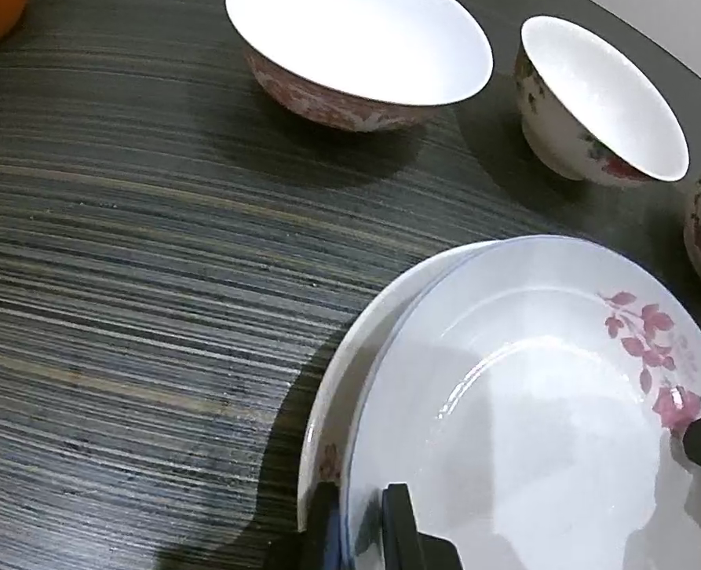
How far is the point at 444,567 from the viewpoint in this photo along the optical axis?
78mm

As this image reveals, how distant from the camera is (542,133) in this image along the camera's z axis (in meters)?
0.209

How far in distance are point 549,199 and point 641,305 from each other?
8.1 centimetres

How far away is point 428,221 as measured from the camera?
19.9 cm

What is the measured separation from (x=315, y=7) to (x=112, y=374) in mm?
183

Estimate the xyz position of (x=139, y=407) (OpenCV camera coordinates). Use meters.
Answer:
(-0.067, 0.036, 0.138)

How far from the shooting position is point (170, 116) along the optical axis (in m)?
0.188

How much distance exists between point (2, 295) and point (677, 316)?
0.850 ft

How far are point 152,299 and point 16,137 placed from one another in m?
0.107

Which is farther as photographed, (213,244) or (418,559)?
(213,244)

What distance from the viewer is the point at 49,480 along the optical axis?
4.73 inches

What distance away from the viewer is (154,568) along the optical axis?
0.389 feet

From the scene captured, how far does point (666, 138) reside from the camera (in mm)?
219

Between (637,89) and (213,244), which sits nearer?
(213,244)

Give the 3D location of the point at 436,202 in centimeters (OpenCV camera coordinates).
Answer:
(3.6, -3.6, 20.5)

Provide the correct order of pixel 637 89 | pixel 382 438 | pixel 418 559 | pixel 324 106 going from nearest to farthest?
pixel 418 559 < pixel 382 438 < pixel 324 106 < pixel 637 89

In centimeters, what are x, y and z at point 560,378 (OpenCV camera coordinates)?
(7.9, 3.3, 16.7)

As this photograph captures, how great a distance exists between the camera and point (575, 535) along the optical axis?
15.3 centimetres

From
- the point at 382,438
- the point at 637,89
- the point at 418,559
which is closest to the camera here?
the point at 418,559

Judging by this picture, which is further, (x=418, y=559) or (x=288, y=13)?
(x=288, y=13)

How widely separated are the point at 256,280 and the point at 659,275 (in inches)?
8.60

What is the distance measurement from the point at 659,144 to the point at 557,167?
0.221ft

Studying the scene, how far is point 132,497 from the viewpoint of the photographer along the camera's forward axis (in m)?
0.126
